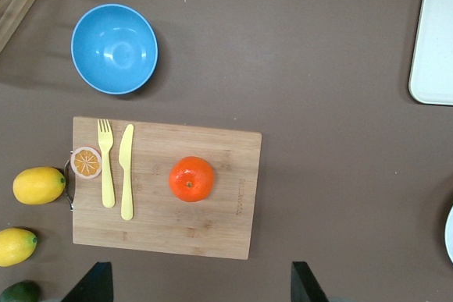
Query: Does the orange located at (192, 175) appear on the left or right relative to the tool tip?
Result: left
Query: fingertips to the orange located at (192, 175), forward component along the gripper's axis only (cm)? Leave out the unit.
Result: 31
